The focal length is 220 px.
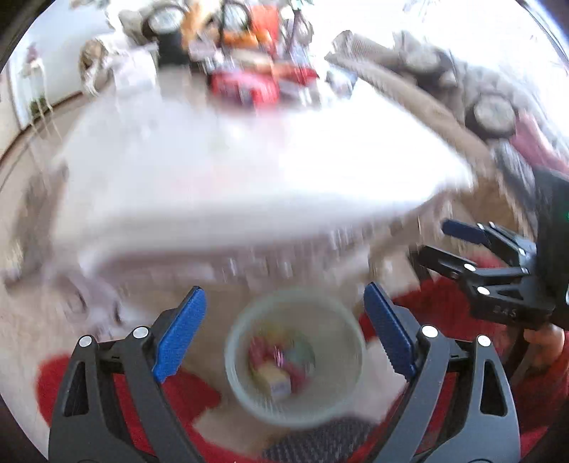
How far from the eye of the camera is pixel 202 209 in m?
0.156

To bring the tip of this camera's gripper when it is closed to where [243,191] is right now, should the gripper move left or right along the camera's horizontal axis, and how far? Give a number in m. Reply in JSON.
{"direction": "left", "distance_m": 0.032}

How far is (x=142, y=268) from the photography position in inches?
6.07

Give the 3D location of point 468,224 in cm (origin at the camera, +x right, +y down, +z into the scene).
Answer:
(19.1, -0.7, 16.7)

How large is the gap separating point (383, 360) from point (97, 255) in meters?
0.712

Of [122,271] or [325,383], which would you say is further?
[325,383]

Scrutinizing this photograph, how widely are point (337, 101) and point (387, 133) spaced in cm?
11.9

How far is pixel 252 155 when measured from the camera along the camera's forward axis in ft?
0.670

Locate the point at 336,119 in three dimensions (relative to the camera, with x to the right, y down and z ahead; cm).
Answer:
(7.9, -17.0, 29.4)

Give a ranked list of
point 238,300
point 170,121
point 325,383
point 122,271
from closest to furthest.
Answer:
1. point 122,271
2. point 170,121
3. point 325,383
4. point 238,300

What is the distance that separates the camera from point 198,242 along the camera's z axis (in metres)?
0.153

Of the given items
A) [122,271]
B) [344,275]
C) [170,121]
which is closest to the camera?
[122,271]

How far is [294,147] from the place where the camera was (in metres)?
0.224

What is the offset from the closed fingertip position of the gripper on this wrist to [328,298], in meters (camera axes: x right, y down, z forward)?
(0.084, 0.090, 0.261)

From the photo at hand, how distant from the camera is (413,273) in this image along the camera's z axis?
0.724m

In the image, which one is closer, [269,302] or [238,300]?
[269,302]

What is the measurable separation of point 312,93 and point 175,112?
8.79 inches

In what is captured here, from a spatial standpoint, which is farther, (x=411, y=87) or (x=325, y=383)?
(x=411, y=87)

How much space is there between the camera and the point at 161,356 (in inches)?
2.37

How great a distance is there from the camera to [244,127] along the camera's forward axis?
0.236 meters

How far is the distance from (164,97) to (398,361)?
0.432 metres

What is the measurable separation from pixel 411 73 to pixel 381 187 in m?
1.494

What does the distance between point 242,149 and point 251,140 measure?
0.068 feet

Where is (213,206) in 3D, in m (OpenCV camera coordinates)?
(-0.054, -0.019, 0.160)

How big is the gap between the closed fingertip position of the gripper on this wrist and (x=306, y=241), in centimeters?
6.3

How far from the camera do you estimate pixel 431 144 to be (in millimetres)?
337

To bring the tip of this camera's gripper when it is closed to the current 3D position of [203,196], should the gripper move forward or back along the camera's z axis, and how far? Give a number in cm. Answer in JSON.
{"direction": "forward", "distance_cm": 3.4}
